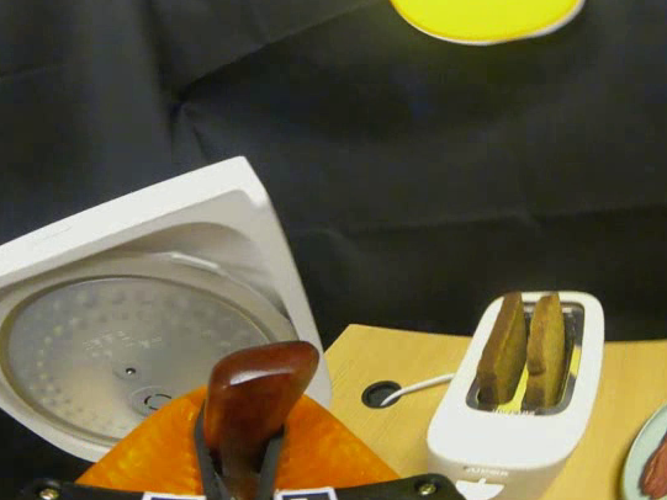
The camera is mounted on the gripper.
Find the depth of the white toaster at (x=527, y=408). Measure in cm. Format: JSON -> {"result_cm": 24.4}
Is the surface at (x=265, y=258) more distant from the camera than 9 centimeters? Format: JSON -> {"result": true}
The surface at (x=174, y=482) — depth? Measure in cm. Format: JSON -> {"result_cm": 7.3}
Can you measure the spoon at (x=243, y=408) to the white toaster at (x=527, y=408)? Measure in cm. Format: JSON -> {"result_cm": 24.3}
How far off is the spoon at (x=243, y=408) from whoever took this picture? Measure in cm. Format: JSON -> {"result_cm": 8.9}
